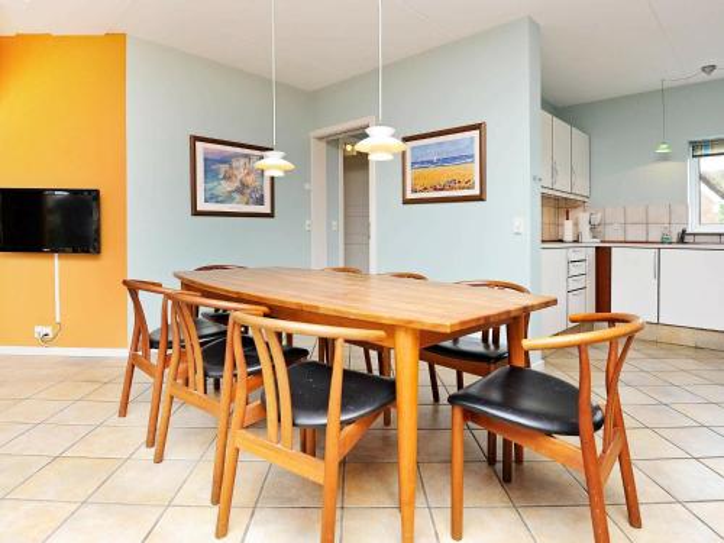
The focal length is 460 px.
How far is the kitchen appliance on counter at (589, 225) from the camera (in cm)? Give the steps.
Endpoints: (587, 211), (587, 242)
Actual size ~ 34.7 cm
Size in pixels = 242 - 211 = 31 px
Depth = focal length * actual size / size in pixels = 460 * 34.7 / 31 = 514.9 cm
